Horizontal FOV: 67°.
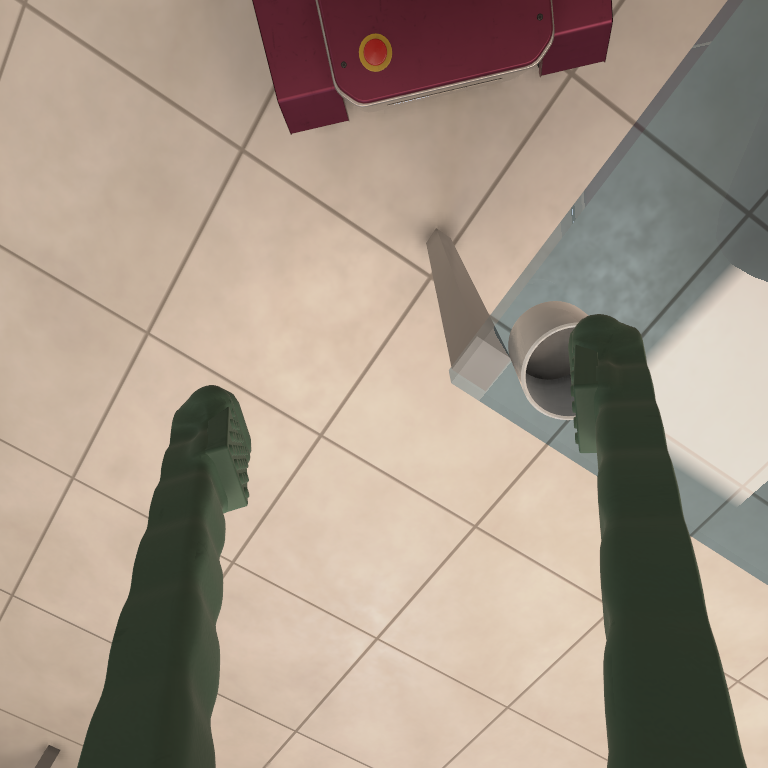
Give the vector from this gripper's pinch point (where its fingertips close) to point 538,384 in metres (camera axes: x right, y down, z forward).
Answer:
(0.113, -0.001, 0.270)

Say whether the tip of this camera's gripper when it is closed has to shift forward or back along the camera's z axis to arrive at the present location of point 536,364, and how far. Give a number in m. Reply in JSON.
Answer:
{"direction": "forward", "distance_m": 0.278}

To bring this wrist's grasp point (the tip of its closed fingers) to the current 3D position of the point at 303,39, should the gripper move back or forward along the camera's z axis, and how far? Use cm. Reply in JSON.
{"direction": "forward", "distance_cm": 70.6}

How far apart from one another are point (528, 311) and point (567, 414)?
8.5 cm

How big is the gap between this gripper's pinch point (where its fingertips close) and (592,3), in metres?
0.929

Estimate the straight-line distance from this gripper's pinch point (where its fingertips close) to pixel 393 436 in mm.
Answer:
1182

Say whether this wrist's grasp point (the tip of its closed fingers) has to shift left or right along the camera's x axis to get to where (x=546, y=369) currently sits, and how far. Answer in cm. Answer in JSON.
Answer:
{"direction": "right", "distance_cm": 12.2}

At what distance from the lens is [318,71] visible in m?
0.895

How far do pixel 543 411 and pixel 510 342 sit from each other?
0.066 metres

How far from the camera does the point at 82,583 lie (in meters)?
1.550

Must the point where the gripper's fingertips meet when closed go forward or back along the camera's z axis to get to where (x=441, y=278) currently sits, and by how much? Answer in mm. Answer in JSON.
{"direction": "forward", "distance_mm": 614}

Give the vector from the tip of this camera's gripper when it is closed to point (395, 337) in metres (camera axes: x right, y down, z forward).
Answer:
(0.020, -0.103, 1.085)

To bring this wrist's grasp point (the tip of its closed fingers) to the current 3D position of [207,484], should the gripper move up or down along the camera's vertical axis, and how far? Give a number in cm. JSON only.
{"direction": "down", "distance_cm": 2.1}

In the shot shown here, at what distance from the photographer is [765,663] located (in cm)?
156.5

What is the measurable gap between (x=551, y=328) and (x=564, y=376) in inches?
3.53

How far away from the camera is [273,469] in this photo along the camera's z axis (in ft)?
4.576

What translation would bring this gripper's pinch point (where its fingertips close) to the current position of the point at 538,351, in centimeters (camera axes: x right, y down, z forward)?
(11.5, -2.6, 27.4)

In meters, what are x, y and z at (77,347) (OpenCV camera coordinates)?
(-0.690, -0.082, 1.295)

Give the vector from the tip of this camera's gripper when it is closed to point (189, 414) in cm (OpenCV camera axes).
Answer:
(-6.0, 0.7, -1.3)

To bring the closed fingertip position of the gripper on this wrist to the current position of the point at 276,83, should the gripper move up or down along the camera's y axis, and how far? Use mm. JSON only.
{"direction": "up", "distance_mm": 473}
